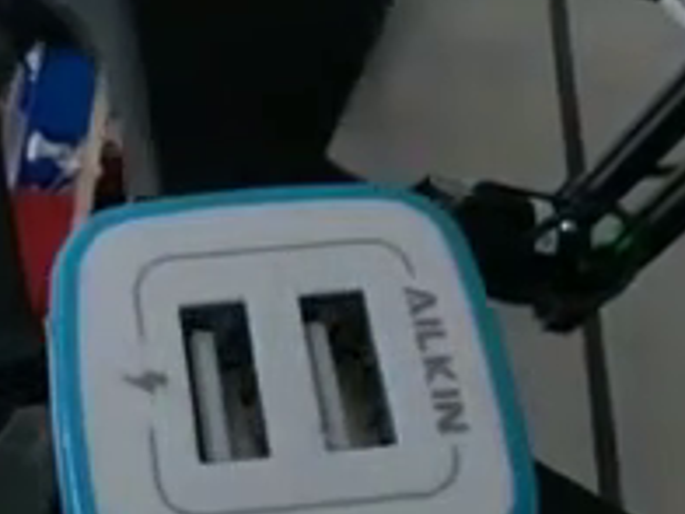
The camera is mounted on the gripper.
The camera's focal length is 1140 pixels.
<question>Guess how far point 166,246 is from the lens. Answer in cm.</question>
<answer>About 8.5 cm.</answer>
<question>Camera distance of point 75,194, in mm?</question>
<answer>About 3596 mm.</answer>
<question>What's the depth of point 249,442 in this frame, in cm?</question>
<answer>About 8.1 cm.</answer>
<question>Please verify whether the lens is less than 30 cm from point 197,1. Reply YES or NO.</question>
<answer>YES.</answer>
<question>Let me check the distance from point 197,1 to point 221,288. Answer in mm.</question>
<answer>About 88 mm.</answer>
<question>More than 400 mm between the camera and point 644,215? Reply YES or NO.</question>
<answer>YES.</answer>
